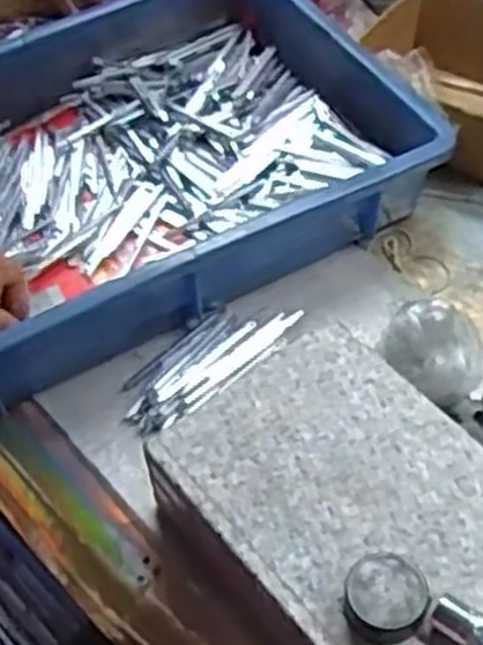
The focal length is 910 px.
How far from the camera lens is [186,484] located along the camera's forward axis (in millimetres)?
487

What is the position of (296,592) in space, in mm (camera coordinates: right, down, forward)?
(27, 134, 443)

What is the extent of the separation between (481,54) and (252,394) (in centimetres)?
41.3

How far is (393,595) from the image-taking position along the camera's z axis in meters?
0.416

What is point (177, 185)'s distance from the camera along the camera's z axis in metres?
0.733

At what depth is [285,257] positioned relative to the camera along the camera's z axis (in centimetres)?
65.9

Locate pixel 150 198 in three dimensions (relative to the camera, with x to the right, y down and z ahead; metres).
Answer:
(-0.072, -0.098, 0.730)

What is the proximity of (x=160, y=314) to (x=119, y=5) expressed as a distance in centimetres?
31.7

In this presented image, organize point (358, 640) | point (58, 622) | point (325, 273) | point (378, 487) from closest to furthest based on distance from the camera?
point (358, 640)
point (378, 487)
point (325, 273)
point (58, 622)

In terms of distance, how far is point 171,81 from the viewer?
0.787 meters

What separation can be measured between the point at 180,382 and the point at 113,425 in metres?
0.054

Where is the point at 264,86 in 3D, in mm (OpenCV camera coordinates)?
(19, -195, 767)

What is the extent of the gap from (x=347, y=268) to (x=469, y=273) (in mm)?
89

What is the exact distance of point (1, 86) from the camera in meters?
0.786

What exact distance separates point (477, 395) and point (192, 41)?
1.396 ft

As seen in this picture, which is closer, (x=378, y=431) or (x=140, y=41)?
(x=378, y=431)

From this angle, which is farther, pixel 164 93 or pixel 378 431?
pixel 164 93

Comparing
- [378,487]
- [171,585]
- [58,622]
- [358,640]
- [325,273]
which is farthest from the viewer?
[58,622]

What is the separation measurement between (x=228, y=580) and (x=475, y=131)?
0.381 m

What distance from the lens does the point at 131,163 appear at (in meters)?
0.748

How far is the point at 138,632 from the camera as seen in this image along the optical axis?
0.557 metres

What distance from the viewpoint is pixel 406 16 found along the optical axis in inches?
30.07

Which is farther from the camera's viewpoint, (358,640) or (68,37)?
(68,37)
